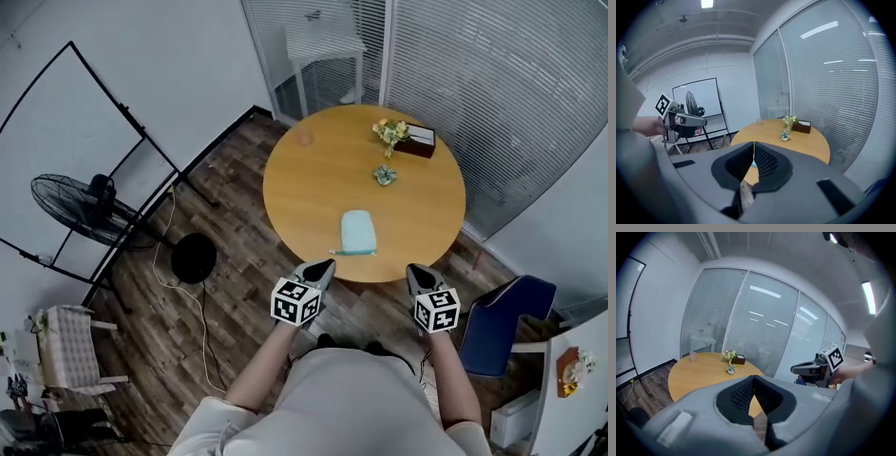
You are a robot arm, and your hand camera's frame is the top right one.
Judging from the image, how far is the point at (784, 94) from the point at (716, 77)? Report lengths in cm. 185 cm
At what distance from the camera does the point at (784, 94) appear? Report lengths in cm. 112 cm
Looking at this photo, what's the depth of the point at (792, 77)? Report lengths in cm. 89 cm
